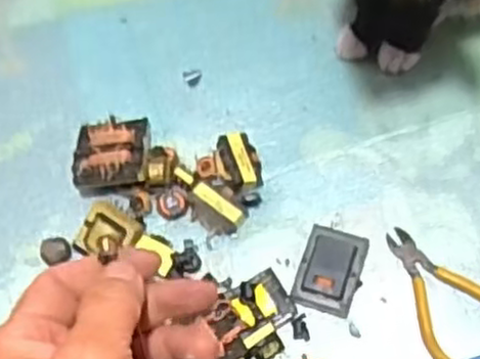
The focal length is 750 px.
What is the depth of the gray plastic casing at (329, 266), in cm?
51.7
